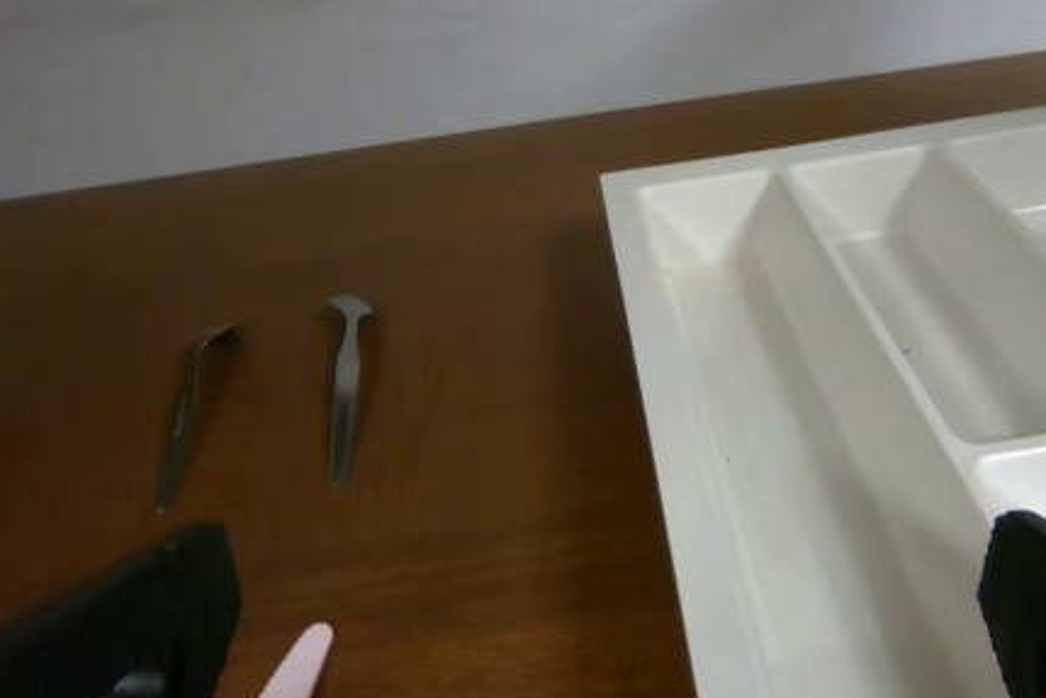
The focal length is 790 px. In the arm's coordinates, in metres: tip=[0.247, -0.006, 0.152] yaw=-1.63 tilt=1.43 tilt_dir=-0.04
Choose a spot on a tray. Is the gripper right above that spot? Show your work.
Tray: at (1037, 310)
Where the gripper would land: below the picture
Error right in the picture ≈ 0.165 m
Error up in the picture ≈ 0.210 m
Picture right, in the arm's axes = (cos(yaw), sin(yaw)) = (cos(-1.63), sin(-1.63)) = (-0.059, -0.998)
Picture up, in the arm's axes = (-sin(yaw), cos(yaw)) = (0.998, -0.059)
Move = error right × picture right + error up × picture up = 0.165 × (-0.059, -0.998) + 0.210 × (0.998, -0.059) = (0.200, -0.177) m
Target = tip + move = (0.247, -0.006) + (0.200, -0.177) = (0.447, -0.183) m
Distance to move = √(0.200² + (-0.177)²) = 0.267 m
Lined up (within 0.02 m)? 0.267 ≥ 0.02, so no
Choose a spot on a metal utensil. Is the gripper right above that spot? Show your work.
Metal utensil: at (356, 310)
Where the gripper would land: below the picture
Error right in the picture ≈ -0.159 m
Error up in the picture ≈ 0.282 m
Picture right, in the arm's axes = (cos(yaw), sin(yaw)) = (cos(-1.63), sin(-1.63)) = (-0.059, -0.998)
Picture up, in the arm's axes = (-sin(yaw), cos(yaw)) = (0.998, -0.059)
Move = error right × picture right + error up × picture up = -0.159 × (-0.059, -0.998) + 0.282 × (0.998, -0.059) = (0.291, 0.142) m
Target = tip + move = (0.247, -0.006) + (0.291, 0.142) = (0.538, 0.136) m
Distance to move = √(0.291² + 0.142²) = 0.324 m
Lined up (within 0.02 m)? 0.324 ≥ 0.02, so no
